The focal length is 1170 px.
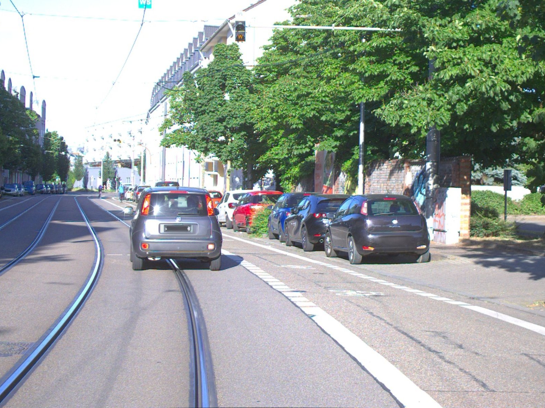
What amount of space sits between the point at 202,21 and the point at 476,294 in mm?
14168

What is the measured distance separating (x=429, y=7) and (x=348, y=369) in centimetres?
1894

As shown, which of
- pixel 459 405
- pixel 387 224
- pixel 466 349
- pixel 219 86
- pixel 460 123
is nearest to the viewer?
pixel 459 405

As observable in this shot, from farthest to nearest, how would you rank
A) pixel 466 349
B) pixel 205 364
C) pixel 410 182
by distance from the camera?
pixel 410 182 → pixel 466 349 → pixel 205 364

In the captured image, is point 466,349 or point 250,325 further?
point 250,325

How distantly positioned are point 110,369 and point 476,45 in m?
17.8

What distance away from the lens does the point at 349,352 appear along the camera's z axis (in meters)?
10.8

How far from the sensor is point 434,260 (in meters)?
24.6

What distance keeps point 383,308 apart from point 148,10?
13.7 m

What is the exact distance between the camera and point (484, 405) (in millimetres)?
8127

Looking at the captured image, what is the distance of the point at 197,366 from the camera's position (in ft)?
32.9

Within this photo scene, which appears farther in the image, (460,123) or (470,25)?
(460,123)

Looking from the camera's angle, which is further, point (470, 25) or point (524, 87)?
point (524, 87)

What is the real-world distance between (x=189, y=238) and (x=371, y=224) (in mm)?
5608

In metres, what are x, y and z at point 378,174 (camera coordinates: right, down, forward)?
(3.55, -0.98, 39.01)

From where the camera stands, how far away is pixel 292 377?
9.39 meters

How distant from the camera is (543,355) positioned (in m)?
10.9

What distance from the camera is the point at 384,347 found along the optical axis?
436 inches

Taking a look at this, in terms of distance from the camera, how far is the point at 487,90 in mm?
25079

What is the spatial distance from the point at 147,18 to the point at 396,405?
793 inches

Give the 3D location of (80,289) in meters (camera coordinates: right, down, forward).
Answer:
(-2.77, 1.24, 16.82)

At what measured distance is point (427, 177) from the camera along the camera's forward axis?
33.8m

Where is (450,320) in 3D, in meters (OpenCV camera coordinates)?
(2.08, 1.36, 13.70)
